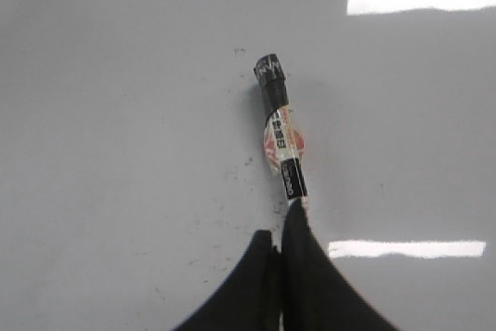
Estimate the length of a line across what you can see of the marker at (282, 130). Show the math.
Physical span: about 2.4 cm
Edge pixels: (263, 133), (296, 129)
Span in pixels = sqrt((296 - 263)^2 + (133 - 129)^2) = 33 px
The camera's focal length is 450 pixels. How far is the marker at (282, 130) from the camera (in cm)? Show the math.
Distance = focal length * physical span / span in pixels = 450 * 2.4 / 33 = 32.7 cm
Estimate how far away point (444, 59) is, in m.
0.364
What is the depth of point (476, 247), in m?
0.329
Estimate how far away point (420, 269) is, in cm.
32.7
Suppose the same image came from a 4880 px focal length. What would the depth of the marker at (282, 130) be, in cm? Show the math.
Distance = focal length * physical span / span in pixels = 4880 * 2.4 / 33 = 354.9 cm
